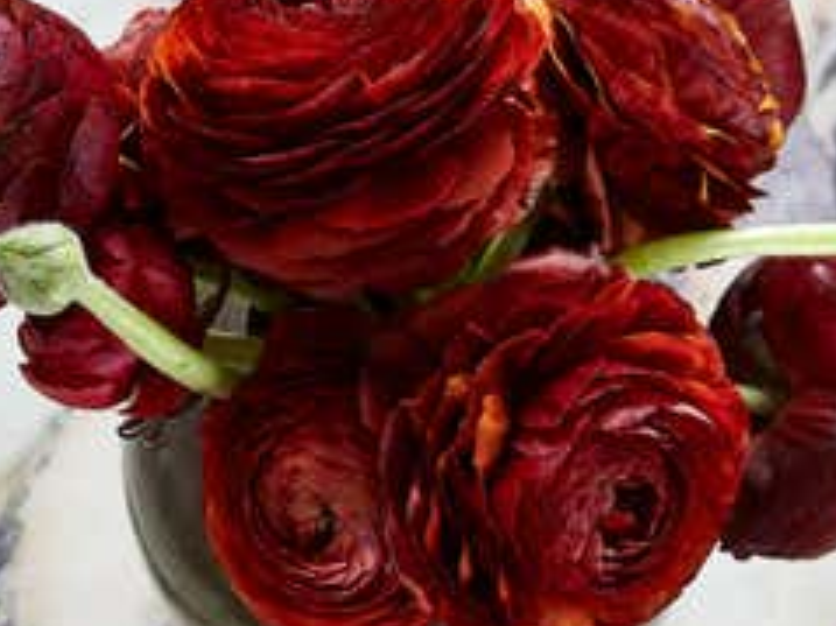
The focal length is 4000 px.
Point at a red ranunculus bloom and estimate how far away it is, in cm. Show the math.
Position in the image: (348, 106)
Endpoints: (145, 141), (533, 75)
Apparent size = √((533 − 145)² + (141 − 75)²) = 394 px
Real size ≈ 7.2 cm
Distance from the camera = focal length × real size ÷ apparent size = 4000 × 7.2 ÷ 394 = 73.1 cm
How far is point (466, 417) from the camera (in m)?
0.742
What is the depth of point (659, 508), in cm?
75.8
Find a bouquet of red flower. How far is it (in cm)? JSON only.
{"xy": [438, 243], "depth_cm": 74.6}
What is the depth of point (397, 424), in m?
0.749
